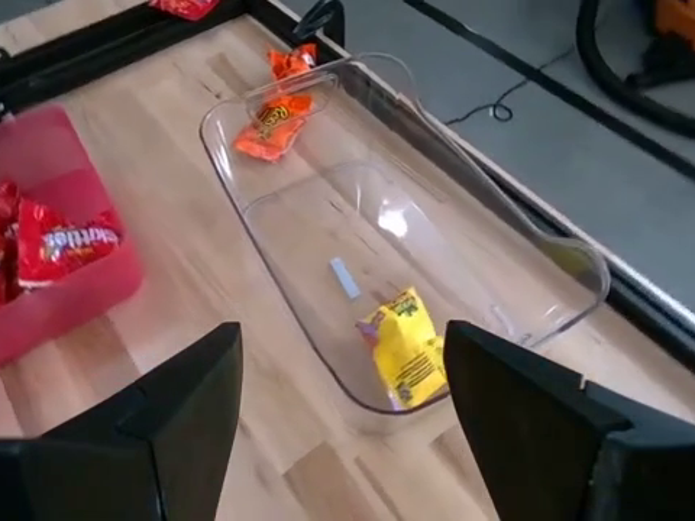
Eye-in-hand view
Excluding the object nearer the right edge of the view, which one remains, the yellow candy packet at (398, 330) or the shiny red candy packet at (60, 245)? The shiny red candy packet.
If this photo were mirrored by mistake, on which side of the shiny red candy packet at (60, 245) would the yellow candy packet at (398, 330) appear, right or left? Left.
